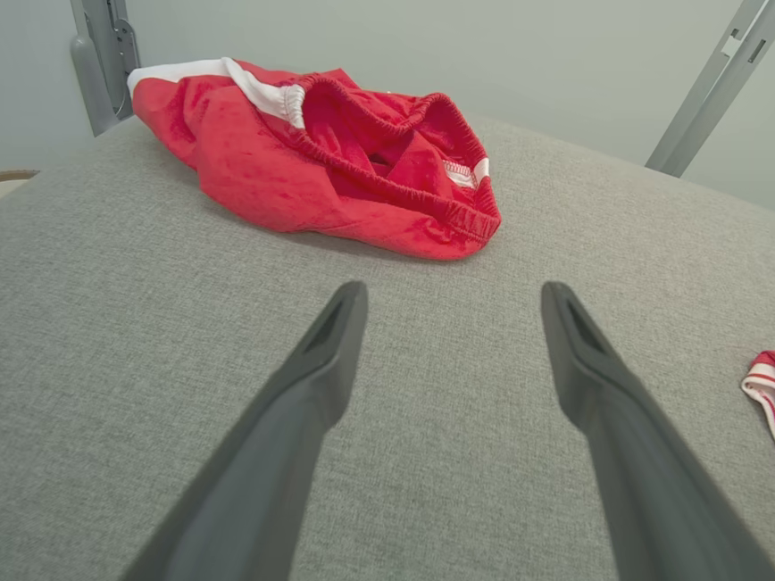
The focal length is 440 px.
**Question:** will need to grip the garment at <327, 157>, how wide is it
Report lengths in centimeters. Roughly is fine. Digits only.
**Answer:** 9

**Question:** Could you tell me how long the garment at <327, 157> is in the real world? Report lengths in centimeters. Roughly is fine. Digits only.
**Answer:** 23

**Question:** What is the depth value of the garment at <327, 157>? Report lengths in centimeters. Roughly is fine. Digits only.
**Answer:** 26

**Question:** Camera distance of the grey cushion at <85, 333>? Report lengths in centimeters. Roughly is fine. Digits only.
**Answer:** 20

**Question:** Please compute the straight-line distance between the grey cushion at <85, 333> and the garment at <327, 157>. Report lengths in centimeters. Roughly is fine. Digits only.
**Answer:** 15

